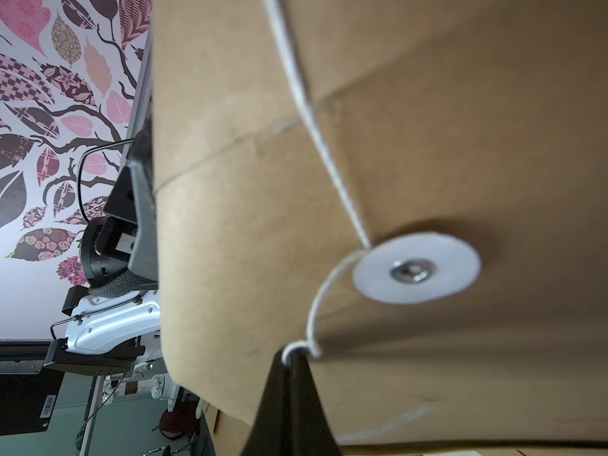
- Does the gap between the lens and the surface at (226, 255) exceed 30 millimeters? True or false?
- true
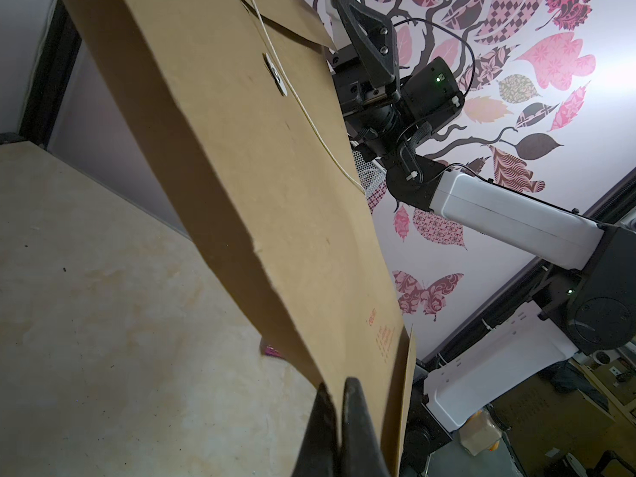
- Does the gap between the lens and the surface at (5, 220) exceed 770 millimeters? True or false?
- false
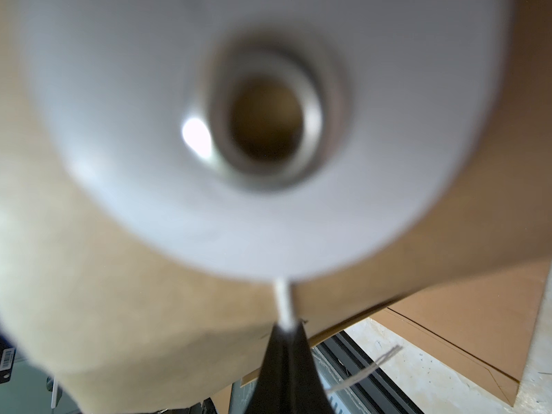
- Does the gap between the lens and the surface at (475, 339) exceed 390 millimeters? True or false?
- false
